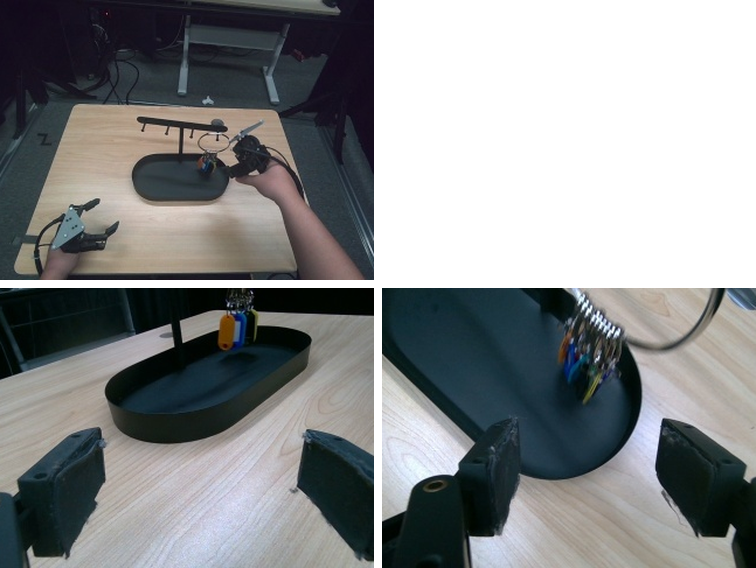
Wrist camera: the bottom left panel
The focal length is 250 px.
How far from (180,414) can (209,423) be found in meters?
0.029

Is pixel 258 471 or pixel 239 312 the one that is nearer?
pixel 258 471

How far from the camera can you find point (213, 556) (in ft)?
0.464

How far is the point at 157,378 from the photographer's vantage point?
1.150ft

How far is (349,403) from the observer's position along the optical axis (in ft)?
0.832

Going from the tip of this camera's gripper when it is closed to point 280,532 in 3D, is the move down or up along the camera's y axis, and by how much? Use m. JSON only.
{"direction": "down", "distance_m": 0.053}

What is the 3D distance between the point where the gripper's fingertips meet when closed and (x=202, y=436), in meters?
0.117

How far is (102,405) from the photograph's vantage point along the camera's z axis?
31.0 cm

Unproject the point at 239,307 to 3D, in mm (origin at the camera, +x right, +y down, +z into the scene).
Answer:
(72, -170, 358)

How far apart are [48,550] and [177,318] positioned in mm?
323

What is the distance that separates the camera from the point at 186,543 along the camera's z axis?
14.9 centimetres

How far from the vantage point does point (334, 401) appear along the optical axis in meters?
0.260

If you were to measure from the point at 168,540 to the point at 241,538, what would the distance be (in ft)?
0.140

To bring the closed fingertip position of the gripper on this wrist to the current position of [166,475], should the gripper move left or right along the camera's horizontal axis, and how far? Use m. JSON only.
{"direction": "left", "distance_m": 0.021}

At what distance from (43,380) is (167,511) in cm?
35.3

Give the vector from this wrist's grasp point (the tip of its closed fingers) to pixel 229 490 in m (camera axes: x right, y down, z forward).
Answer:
(0.025, 0.036, 0.065)

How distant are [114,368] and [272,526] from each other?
35.1 cm

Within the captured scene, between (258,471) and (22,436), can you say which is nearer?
(258,471)

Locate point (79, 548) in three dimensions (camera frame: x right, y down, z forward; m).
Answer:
(-0.066, 0.074, 0.152)

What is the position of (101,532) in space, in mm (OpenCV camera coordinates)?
(-55, 67, 160)

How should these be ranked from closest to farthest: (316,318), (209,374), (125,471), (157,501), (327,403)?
(157,501) → (125,471) → (327,403) → (209,374) → (316,318)

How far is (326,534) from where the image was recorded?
145 millimetres

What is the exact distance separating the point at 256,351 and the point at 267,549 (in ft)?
1.076

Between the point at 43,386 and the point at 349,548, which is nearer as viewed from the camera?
the point at 349,548

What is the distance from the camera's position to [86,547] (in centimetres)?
15.2

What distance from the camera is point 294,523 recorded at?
154 mm

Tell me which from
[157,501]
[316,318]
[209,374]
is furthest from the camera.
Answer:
[316,318]
